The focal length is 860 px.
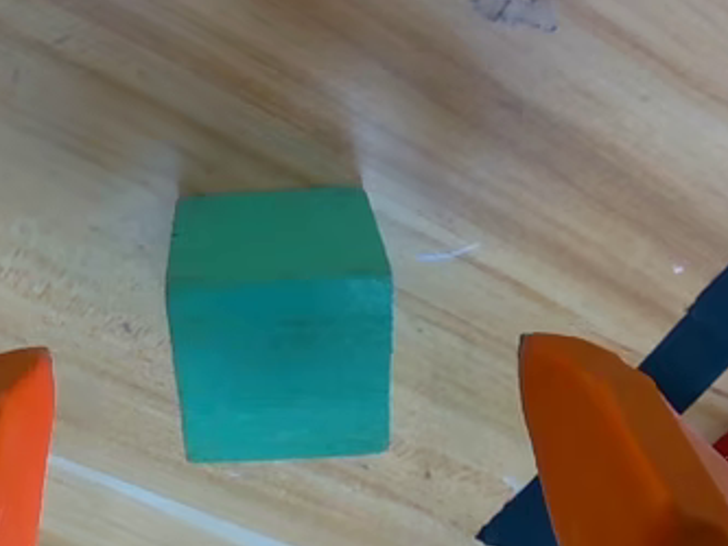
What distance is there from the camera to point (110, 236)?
184 millimetres

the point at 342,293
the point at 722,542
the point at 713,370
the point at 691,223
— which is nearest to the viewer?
the point at 722,542

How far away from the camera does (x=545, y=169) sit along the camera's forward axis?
0.625 ft

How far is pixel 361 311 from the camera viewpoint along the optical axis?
154mm

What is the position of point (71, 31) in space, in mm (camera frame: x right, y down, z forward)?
(-57, -47, 163)

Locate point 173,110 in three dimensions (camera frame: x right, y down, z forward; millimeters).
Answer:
(-39, -33, 173)

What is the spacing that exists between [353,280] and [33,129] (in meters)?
0.075

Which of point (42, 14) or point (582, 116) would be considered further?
point (582, 116)

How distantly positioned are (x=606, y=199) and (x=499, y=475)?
0.259 feet

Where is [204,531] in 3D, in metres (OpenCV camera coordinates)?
(-0.044, 0.071, 0.229)

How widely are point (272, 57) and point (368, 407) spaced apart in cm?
7.1

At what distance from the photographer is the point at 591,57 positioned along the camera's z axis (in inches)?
7.09

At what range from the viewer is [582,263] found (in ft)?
0.664

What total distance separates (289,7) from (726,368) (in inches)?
5.39

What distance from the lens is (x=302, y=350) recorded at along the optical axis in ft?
0.512

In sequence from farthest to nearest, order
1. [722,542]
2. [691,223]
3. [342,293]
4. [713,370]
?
[713,370] > [691,223] > [342,293] > [722,542]

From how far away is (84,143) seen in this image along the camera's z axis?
17.3 centimetres

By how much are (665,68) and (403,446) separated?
10.5cm

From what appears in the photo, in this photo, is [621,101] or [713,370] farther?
[713,370]

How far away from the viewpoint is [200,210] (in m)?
0.176

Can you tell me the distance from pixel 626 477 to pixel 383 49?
0.315 feet

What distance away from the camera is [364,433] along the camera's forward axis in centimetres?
16.7

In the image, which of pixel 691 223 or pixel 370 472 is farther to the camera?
pixel 370 472
